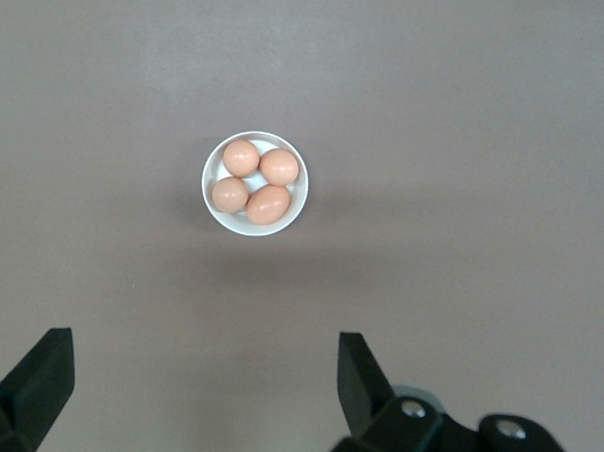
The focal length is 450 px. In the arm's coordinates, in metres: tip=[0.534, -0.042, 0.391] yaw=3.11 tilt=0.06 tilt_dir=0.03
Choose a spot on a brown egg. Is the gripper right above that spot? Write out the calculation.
Brown egg: pixel (268, 203)
Spot straight below the gripper: (246, 192)
Gap right in the image ≈ 0.024 m
Gap up in the image ≈ -0.012 m
Image right, in the arm's axes = (cos(yaw), sin(yaw)) = (cos(3.11), sin(3.11)) = (-1.000, 0.032)
Image up, in the arm's axes = (-sin(yaw), cos(yaw)) = (-0.032, -1.000)
Move = gap right · image right + gap up · image up = 0.024 · (-1.000, 0.032) + (-0.012) · (-0.032, -1.000) = (-0.024, 0.013) m
New position = tip + move = (0.534, -0.042) + (-0.024, 0.013) = (0.510, -0.029) m
Length of the move = √((-0.024)² + 0.013²) = 0.027 m
Lined up (within 0.02 m)? 0.027 ≥ 0.02, so no
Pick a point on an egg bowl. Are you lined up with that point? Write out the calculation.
Egg bowl: pixel (264, 140)
Spot straight below the gripper: (246, 192)
Gap right in the image ≈ 0.020 m
Gap up in the image ≈ 0.057 m
Image right, in the arm's axes = (cos(yaw), sin(yaw)) = (cos(3.11), sin(3.11)) = (-1.000, 0.032)
Image up, in the arm's axes = (-sin(yaw), cos(yaw)) = (-0.032, -1.000)
Move = gap right · image right + gap up · image up = 0.020 · (-1.000, 0.032) + 0.057 · (-0.032, -1.000) = (-0.022, -0.056) m
New position = tip + move = (0.534, -0.042) + (-0.022, -0.056) = (0.512, -0.098) m
Length of the move = √((-0.022)² + (-0.056)²) = 0.060 m
Lined up (within 0.02 m)? 0.060 ≥ 0.02, so no
